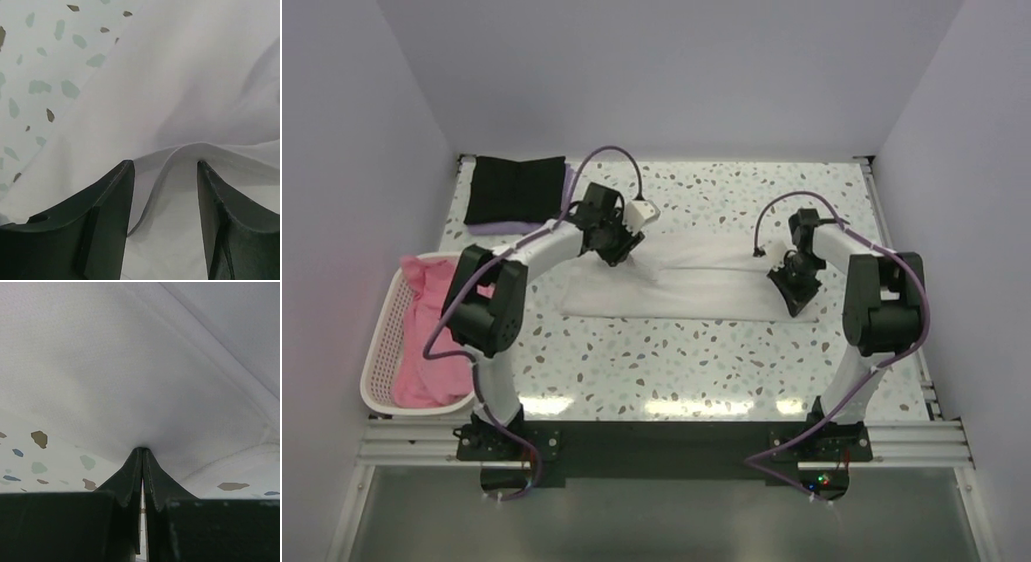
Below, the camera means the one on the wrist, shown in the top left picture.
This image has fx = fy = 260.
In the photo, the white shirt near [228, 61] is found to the right of the gripper.
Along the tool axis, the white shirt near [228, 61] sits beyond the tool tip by 6.2 centimeters.
